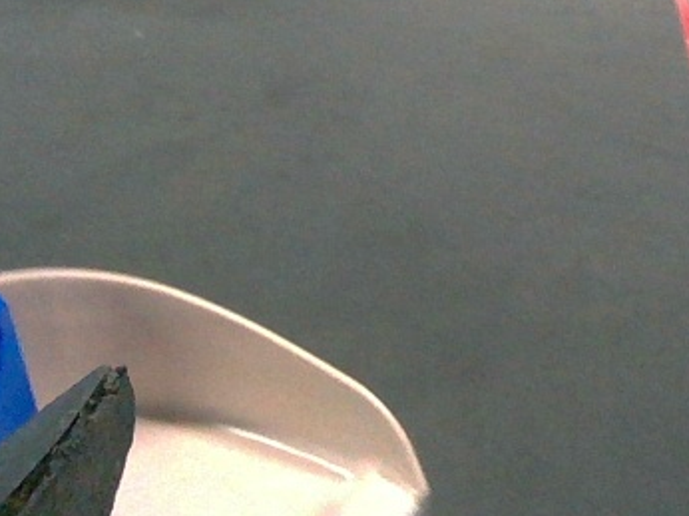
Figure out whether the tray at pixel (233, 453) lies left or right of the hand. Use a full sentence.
For alignment with the tray at pixel (233, 453), the direction of travel is left.
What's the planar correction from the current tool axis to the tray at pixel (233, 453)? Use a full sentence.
It's 6.5 centimetres left and 15.3 centimetres down in the gripper's frame.
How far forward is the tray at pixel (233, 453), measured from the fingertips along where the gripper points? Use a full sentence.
Ignoring sideways offset, the tray at pixel (233, 453) is ahead of the fingertips along the gripper's pointing direction by 11.1 centimetres.
